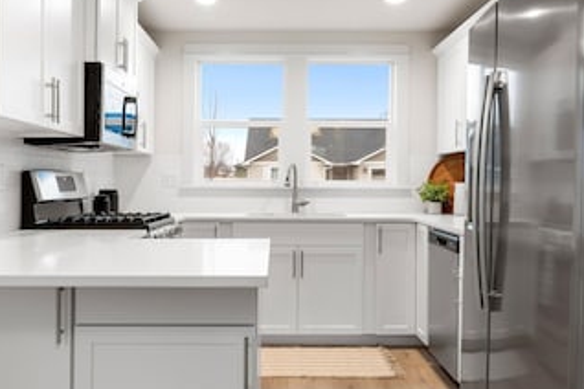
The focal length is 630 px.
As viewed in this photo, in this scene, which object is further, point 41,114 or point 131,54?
point 131,54

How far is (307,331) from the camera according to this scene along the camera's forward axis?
4.31m

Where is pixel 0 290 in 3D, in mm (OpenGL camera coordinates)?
(-824, -272, -1760)

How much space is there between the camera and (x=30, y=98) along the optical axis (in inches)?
93.6

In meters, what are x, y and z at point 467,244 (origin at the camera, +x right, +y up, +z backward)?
(0.68, -0.20, -2.47)

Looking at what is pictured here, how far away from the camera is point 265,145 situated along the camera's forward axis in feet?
16.6

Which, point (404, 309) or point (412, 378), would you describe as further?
point (404, 309)

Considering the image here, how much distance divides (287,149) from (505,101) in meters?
3.03

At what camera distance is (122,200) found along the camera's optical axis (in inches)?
194

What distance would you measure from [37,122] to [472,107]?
5.58 feet

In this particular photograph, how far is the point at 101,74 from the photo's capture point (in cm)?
307

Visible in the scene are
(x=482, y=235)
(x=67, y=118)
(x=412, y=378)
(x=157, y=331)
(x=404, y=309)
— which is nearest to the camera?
(x=157, y=331)

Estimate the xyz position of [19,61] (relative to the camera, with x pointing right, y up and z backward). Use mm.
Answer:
(-987, 481, -2246)

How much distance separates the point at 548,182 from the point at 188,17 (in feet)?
11.2

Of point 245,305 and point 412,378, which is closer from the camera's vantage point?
point 245,305

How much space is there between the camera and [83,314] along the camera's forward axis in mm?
1775

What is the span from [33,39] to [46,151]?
4.03ft

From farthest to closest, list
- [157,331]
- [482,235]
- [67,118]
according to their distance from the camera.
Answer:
[67,118] → [482,235] → [157,331]

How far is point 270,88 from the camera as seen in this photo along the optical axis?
5.05 m

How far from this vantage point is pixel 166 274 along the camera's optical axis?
160 centimetres

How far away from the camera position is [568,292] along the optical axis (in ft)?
5.47

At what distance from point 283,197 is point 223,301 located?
3.23 metres

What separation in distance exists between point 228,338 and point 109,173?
10.5ft
